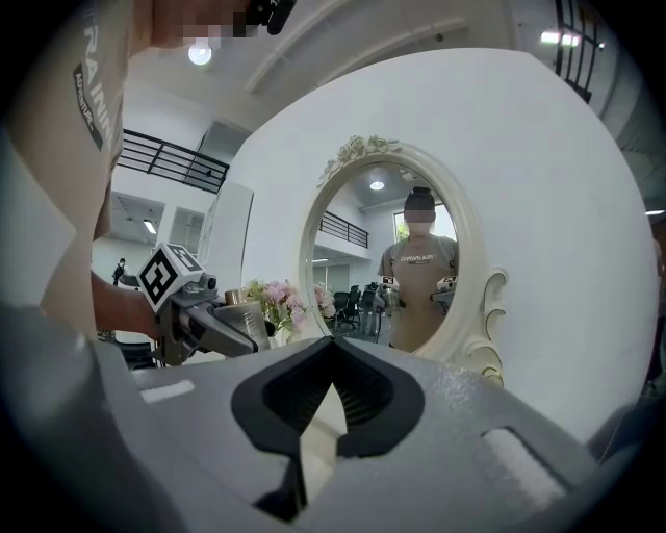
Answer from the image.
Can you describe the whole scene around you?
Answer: I'm in a bright, white-walled indoor space with a black-railed upper level and ceiling lights. In front of my black gripper jaws is a cream oval mirror with floral carving, reflecting a person and some dark chairs. To the left, someone in a printed T-shirt is near another gripper carrying a black-and-white marker cube, next to some flowers.
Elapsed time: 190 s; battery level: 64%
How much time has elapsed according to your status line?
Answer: 190 s
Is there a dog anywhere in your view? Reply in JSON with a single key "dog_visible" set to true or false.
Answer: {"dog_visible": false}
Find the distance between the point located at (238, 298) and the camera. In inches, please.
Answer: 7.5 inches
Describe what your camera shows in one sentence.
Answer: A dark gripper points toward an ornate oval mirror with a cream frame, which reflects a person in a T-shirt, with pink and white flowers beside it.
